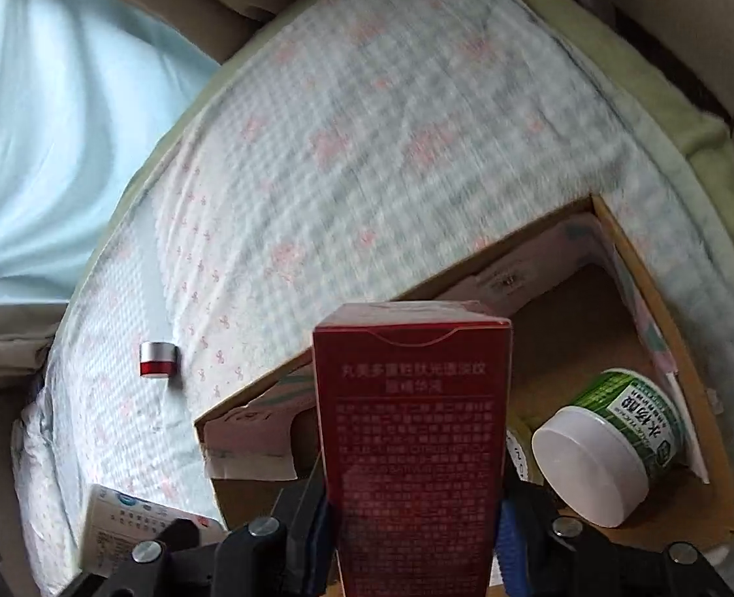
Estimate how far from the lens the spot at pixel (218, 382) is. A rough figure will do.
428 millimetres
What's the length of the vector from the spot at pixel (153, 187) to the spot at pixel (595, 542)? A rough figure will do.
736 millimetres
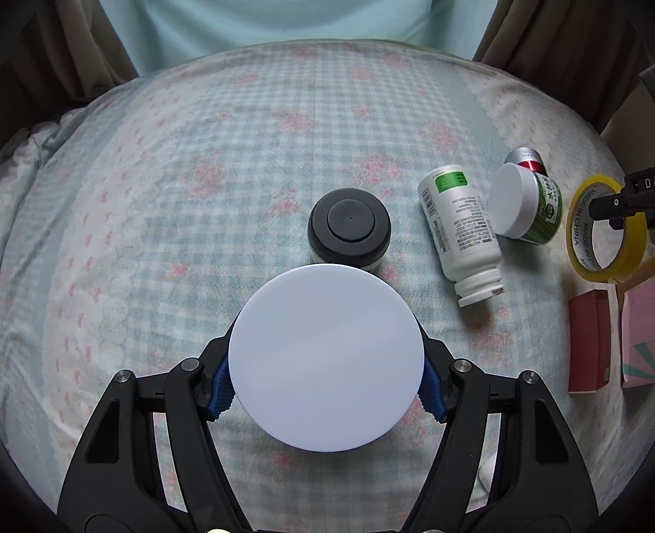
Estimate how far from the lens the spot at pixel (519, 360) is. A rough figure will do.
160 millimetres
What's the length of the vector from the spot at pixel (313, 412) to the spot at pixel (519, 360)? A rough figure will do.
201 millimetres
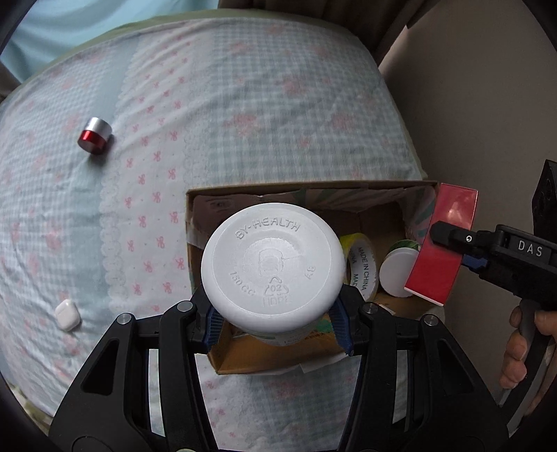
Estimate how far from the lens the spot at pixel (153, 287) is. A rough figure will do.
243 millimetres
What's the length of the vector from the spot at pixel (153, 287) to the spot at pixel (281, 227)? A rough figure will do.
248 millimetres
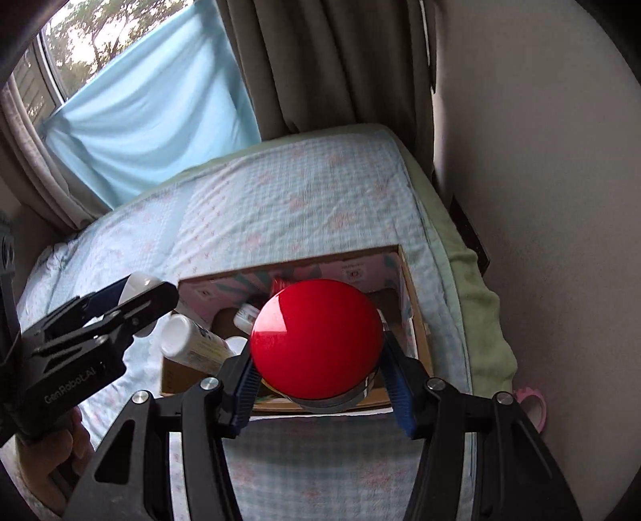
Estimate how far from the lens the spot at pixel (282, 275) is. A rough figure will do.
291 millimetres
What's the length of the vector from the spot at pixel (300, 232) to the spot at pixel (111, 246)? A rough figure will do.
696 millimetres
